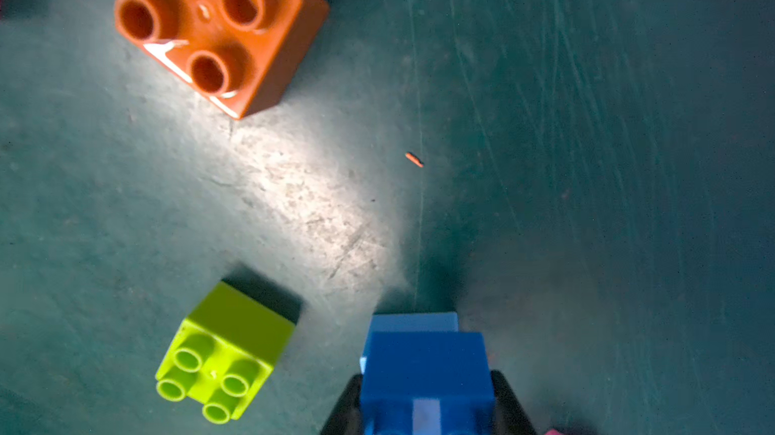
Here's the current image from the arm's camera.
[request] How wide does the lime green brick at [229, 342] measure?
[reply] 3.1 cm
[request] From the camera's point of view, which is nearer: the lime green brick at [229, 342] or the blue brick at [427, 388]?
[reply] the blue brick
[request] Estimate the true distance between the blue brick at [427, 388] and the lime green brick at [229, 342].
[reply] 7.0 cm
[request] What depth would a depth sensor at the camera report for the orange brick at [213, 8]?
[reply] 7.4 cm
